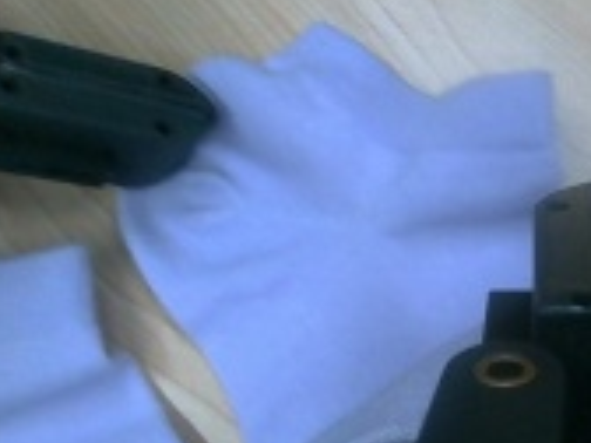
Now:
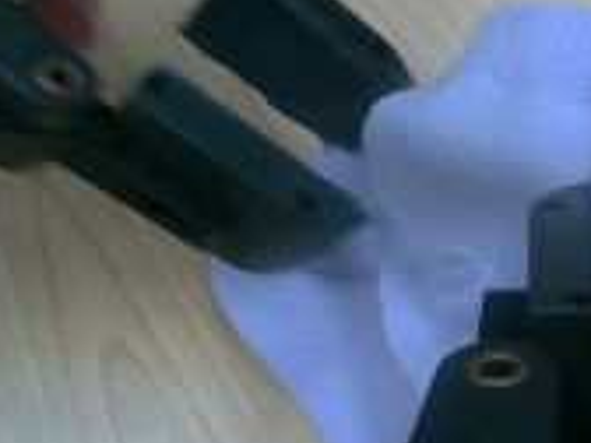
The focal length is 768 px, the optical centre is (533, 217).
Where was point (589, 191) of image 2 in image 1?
moved
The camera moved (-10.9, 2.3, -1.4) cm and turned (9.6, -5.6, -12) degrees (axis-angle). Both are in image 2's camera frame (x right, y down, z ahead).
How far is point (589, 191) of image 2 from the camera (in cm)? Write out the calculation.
Match in image 1: it moved, so can't triangulate
Estimated depth ≈ 9.5 cm
